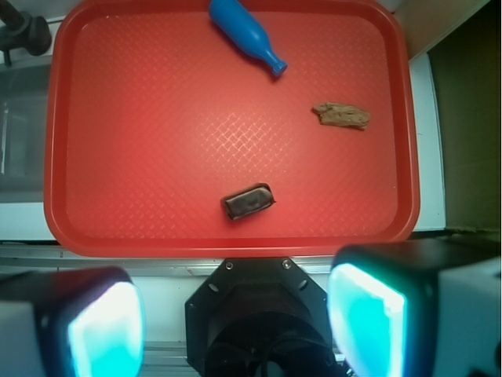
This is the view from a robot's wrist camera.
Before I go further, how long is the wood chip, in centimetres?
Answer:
~6.5 centimetres
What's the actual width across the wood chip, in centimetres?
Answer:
~2.6 centimetres
